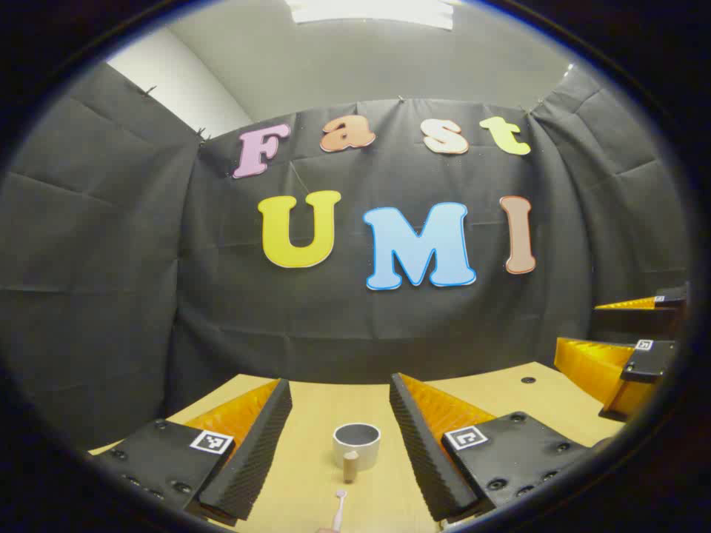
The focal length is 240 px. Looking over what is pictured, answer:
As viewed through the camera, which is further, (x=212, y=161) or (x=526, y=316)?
(x=212, y=161)

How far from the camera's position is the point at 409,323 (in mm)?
805

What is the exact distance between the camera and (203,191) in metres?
1.07

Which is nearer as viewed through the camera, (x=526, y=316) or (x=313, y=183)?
(x=526, y=316)

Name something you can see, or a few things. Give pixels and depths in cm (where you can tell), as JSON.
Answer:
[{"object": "white cup", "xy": [356, 444]}, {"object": "toothbrush", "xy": [339, 514]}, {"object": "wooden desktop", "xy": [508, 393], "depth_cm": 54.1}]

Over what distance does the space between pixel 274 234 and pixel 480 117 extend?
120.7cm

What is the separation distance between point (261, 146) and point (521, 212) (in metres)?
1.28

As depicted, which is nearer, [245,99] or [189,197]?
[189,197]

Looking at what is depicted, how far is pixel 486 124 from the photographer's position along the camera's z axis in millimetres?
817

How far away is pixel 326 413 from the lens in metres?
0.58

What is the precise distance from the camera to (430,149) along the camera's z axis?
0.86 m

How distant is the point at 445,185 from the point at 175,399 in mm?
1778

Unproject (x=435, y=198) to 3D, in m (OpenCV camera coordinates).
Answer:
(0.310, -0.291, 0.835)

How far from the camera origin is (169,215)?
99.1 centimetres

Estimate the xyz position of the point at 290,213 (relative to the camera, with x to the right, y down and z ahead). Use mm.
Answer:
(-269, -255, 948)

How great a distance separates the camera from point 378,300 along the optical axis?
2.734 ft

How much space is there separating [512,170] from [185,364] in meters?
1.92

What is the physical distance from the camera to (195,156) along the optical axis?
115.2 cm
